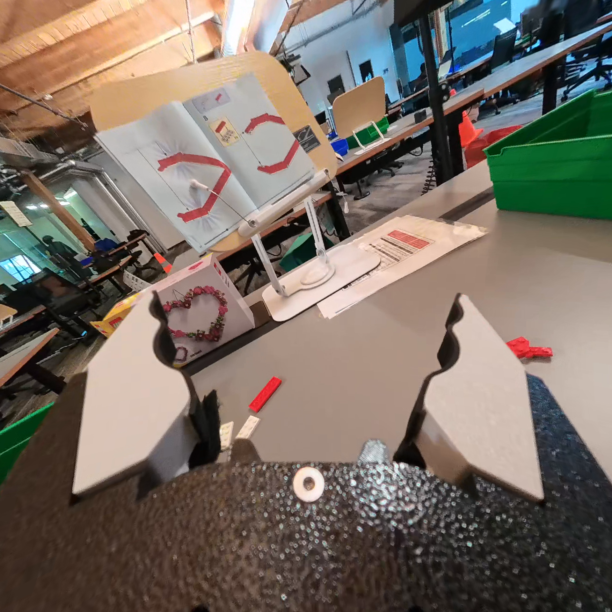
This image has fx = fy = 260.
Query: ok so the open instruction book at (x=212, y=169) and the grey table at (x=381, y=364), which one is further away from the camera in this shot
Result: Seen from the camera, of the open instruction book at (x=212, y=169) and the grey table at (x=381, y=364) the further one is the open instruction book.
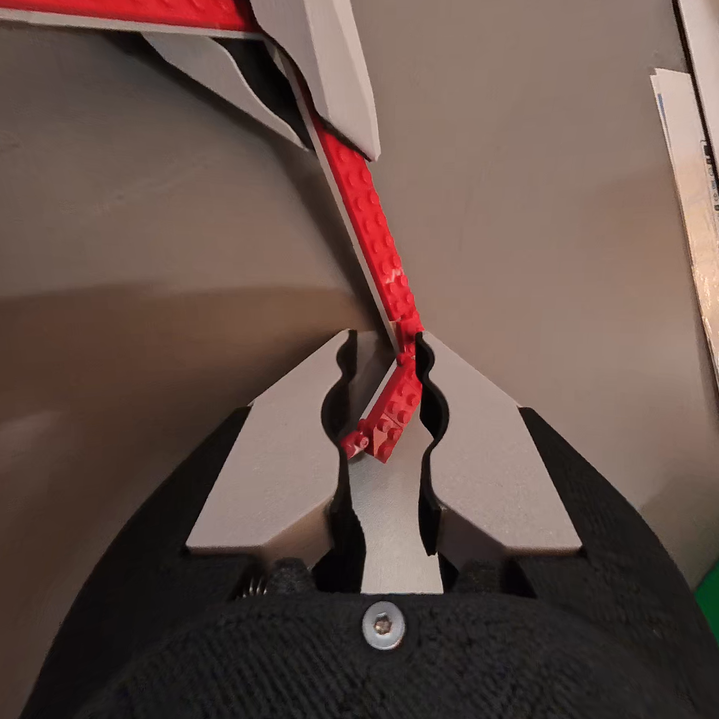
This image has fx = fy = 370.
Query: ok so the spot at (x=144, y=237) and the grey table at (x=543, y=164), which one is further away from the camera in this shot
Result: Seen from the camera, of the spot at (x=144, y=237) and the grey table at (x=543, y=164) the further one is the grey table at (x=543, y=164).
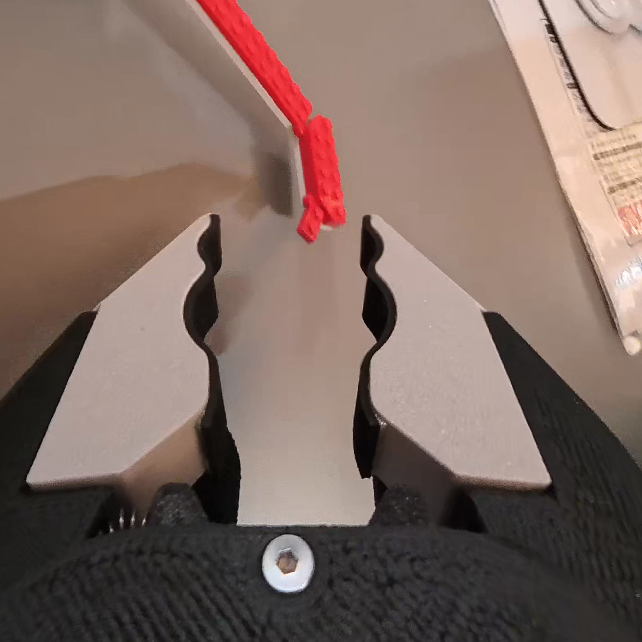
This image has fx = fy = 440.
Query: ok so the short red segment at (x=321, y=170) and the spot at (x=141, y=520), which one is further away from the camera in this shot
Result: Seen from the camera, of the short red segment at (x=321, y=170) and the spot at (x=141, y=520) the further one is the short red segment at (x=321, y=170).
